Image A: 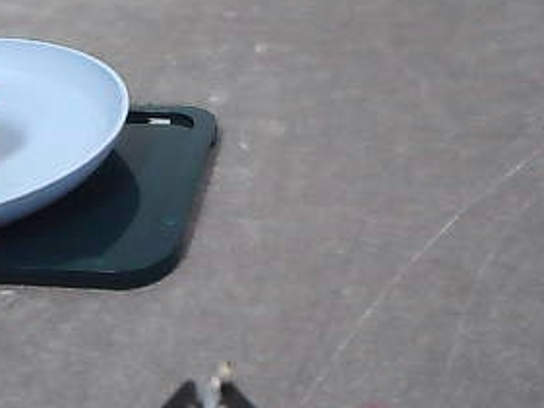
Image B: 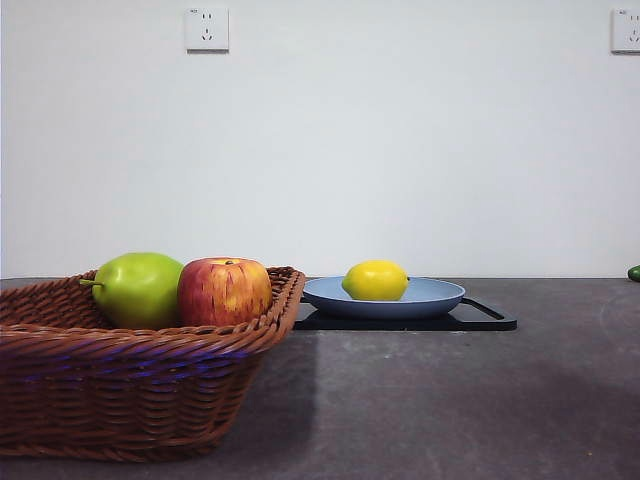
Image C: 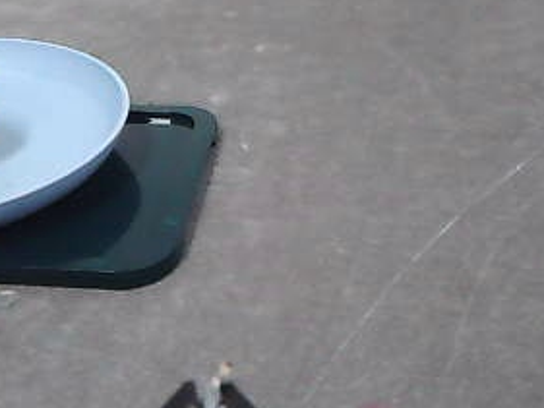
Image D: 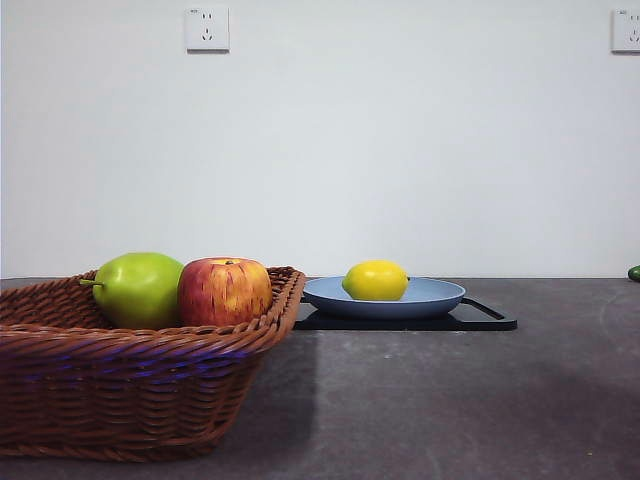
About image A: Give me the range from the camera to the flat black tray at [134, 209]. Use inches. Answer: Roughly 15.8 inches.
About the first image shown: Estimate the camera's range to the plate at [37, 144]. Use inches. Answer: 17.5 inches or so.
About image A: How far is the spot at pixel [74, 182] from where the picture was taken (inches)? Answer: It's 15.3 inches away.
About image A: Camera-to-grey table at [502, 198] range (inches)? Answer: Somewhere near 16.4 inches.
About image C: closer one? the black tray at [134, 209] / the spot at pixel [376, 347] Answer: The spot at pixel [376, 347] is in front.
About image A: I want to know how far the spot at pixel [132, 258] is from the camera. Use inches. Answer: The spot at pixel [132, 258] sits about 14.3 inches away.
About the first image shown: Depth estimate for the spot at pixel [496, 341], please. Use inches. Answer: 13.0 inches or so.
